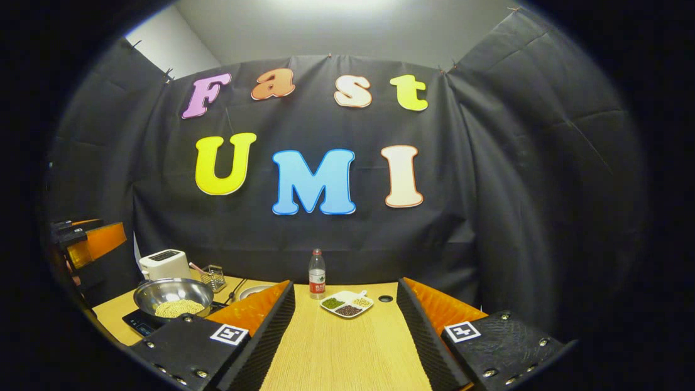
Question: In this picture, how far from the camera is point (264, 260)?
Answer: Somewhere near 79.5 cm.

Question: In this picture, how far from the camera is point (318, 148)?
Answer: Somewhere near 84.0 cm.

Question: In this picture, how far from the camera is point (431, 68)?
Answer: Somewhere near 89.8 cm.

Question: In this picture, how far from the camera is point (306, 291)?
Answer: Somewhere near 71.9 cm.

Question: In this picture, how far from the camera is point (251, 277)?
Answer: Somewhere near 78.3 cm.

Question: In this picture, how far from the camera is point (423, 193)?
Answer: Somewhere near 83.5 cm.

